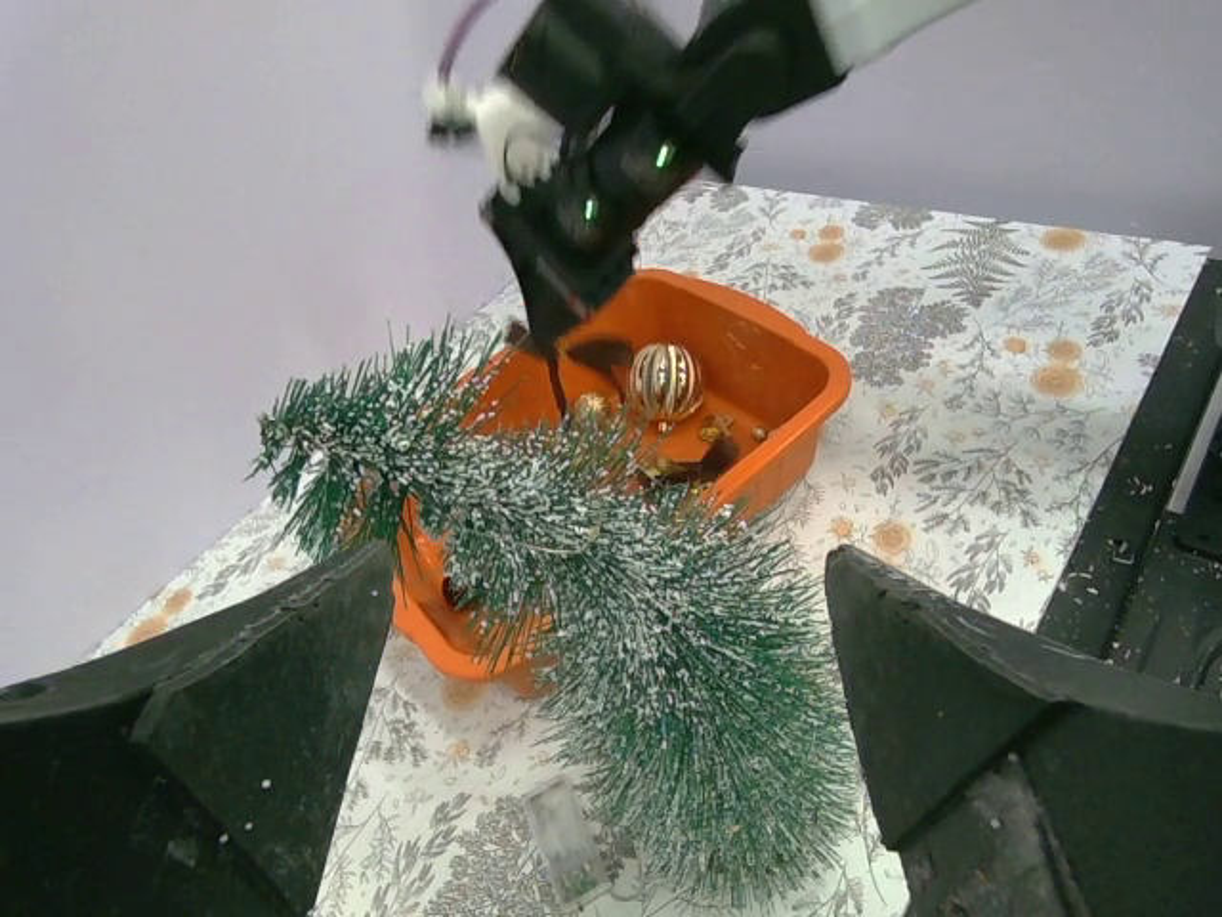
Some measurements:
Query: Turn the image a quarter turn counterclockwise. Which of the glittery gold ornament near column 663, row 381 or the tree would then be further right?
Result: The tree
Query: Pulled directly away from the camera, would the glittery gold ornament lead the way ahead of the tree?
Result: Yes
